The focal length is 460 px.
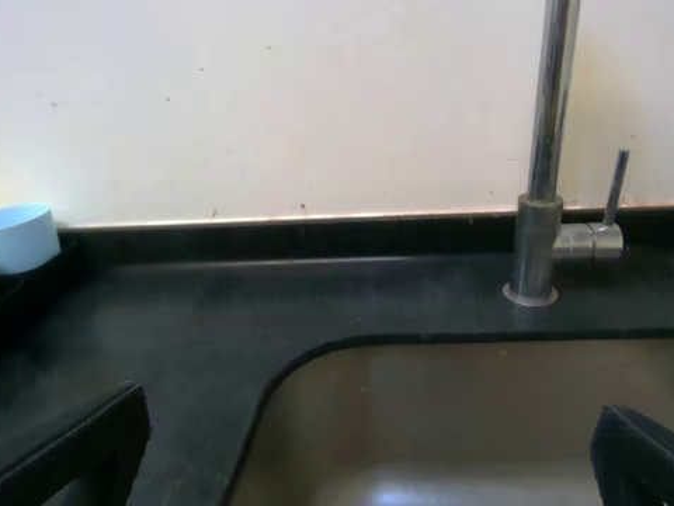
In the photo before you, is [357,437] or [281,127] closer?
[357,437]

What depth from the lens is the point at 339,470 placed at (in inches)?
14.79

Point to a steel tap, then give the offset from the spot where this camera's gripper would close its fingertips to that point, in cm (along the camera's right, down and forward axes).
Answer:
[545, 155], offset (16.3, -11.2, 26.7)

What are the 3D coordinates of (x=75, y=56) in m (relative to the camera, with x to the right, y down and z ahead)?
(-0.253, -0.190, 0.465)

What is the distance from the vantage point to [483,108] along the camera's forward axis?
17.75 inches

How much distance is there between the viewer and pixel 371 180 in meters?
0.492

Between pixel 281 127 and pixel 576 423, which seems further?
pixel 281 127

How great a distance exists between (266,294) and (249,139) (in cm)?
16.1

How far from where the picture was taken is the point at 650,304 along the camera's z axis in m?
0.385

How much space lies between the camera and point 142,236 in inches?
20.72

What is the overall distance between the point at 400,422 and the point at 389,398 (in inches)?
1.05

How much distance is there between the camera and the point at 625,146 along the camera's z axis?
0.460m

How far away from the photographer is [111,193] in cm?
52.4

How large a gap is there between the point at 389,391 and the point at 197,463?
0.166m

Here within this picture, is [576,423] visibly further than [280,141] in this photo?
No

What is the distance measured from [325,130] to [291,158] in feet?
0.153

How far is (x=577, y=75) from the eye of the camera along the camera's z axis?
436 millimetres

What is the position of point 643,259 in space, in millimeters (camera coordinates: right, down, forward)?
(321, 7, 457)
